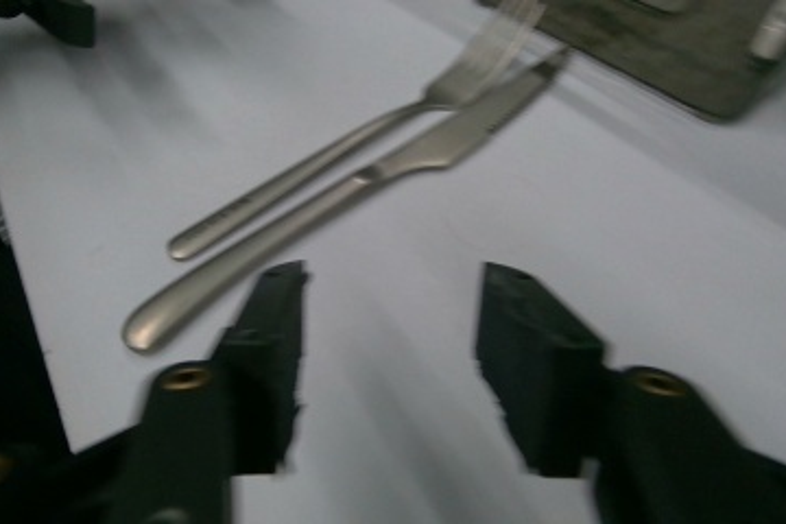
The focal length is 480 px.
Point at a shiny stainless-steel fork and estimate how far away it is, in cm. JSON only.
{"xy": [472, 73], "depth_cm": 22.2}
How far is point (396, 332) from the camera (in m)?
0.156
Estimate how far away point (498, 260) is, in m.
0.166
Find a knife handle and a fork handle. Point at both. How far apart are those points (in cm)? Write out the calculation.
Knife handle: at (169, 311), depth ≈ 17.2 cm
Fork handle: at (210, 230), depth ≈ 19.1 cm
Difference across the image ≈ 3.2 cm
Depth difference = 19.1 − 17.2 = 1.9 cm
Total distance = √(difference across the image² + depth difference²) = √(3.2² + 1.9²) = 3.7 cm
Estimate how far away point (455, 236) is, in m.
0.175
